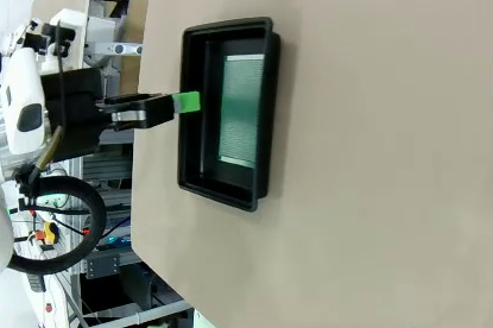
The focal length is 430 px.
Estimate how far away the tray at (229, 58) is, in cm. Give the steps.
Physical size ≈ 19.6 cm
Opposite edges: (218, 201), (233, 21)
Size in the image = √((233 − 218)² + (201 − 21)²) = 181 px
Distance = focal length × physical size ÷ size in the image = 430 × 19.6 ÷ 181 = 46.6 cm
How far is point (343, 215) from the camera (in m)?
0.37
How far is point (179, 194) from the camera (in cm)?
56.9
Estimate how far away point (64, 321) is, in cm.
165.2
